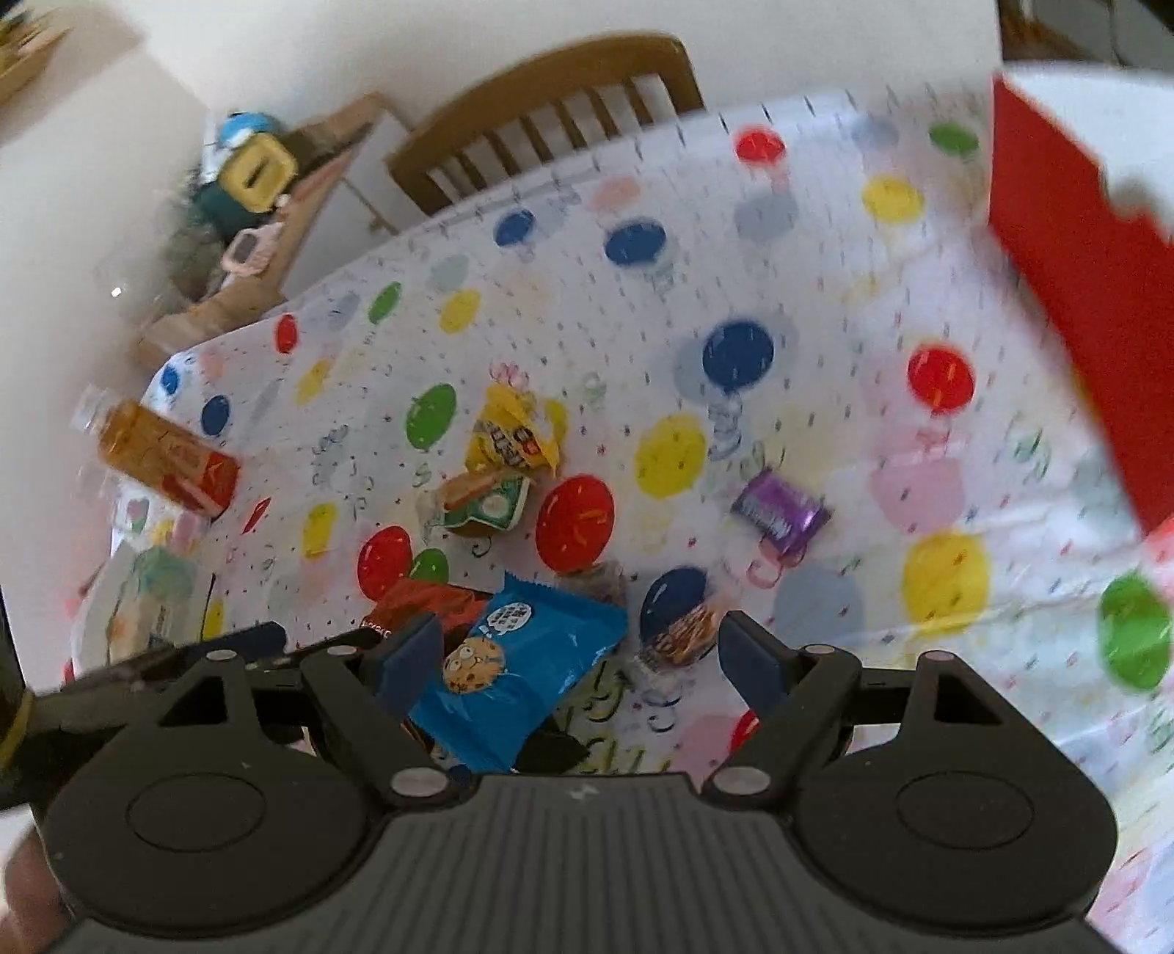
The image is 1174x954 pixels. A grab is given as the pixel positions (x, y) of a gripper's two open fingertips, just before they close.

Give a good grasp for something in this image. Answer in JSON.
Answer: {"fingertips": [[461, 467], [569, 485]]}

